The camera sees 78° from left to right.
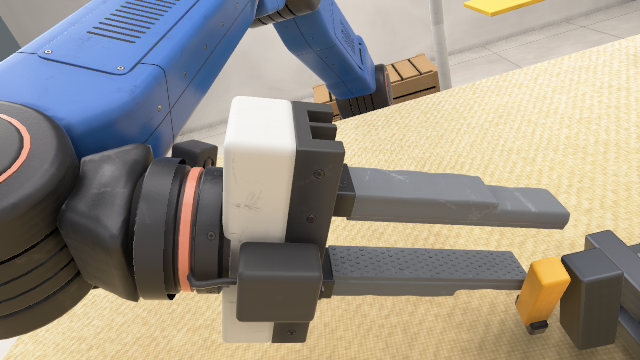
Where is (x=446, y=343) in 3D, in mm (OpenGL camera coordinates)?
(83, -107, -260)

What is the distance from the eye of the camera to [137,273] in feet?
0.551

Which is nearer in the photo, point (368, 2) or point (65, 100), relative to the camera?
point (65, 100)

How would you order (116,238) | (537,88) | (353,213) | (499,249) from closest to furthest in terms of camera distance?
1. (116,238)
2. (353,213)
3. (499,249)
4. (537,88)

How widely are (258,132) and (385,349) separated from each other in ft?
0.610

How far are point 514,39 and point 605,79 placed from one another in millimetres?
2753

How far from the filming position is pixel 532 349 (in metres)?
0.241

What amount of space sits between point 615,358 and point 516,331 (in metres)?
0.051

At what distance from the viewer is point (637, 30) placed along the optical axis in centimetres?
239.2

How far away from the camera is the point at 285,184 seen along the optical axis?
163 millimetres

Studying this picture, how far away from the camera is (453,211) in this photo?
0.644 feet

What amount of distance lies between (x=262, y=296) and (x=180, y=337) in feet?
0.672

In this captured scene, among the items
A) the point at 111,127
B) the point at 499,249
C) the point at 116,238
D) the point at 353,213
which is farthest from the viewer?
the point at 499,249

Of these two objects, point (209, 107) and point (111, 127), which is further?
point (209, 107)

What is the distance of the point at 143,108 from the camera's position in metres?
0.226

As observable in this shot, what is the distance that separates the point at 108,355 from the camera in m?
0.339

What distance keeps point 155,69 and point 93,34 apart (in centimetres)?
5.2

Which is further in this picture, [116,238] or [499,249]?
[499,249]

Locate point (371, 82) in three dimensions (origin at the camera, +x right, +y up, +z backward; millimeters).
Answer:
(122, 231, -944)

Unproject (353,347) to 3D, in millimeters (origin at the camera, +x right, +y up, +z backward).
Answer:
(23, -117, -277)

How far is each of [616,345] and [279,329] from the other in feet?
0.635

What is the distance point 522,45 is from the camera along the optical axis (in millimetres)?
2728

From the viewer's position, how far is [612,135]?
39.3 cm
